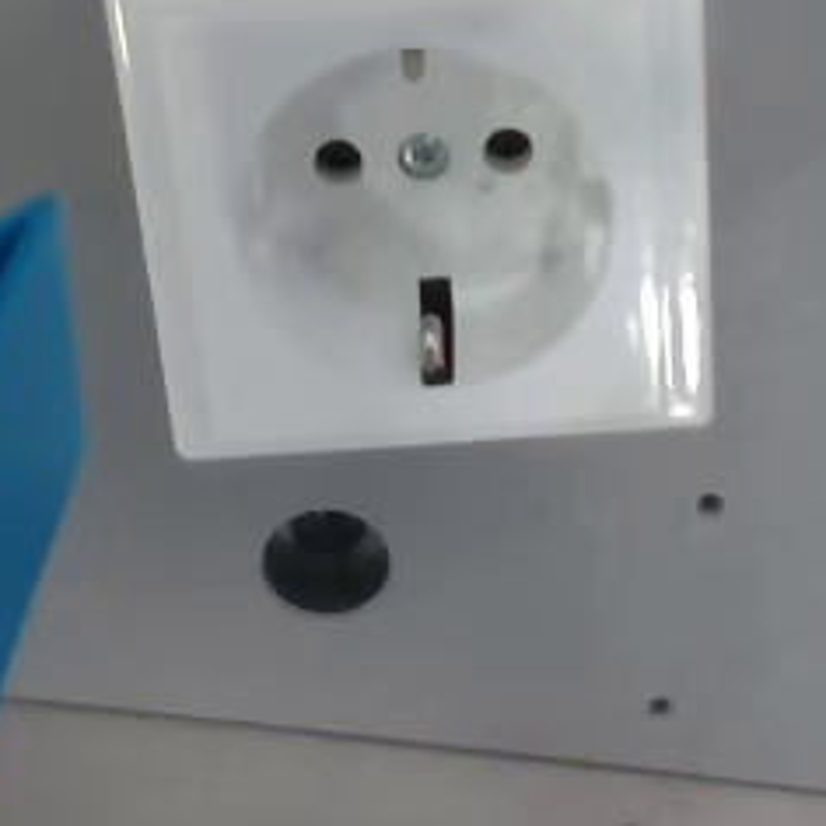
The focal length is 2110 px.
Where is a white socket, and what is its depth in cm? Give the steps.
Location: (407, 26)
Edge pixels: (132, 142), (702, 103)
Size in the image = sqrt((702 - 132)**2 + (142 - 103)**2) = 571 px
Real size ~ 5.9 cm
Depth = focal length * real size / size in the image = 2110 * 5.9 / 571 = 21.8 cm
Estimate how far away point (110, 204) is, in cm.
27.6
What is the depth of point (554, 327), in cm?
23.0
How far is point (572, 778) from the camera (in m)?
0.320
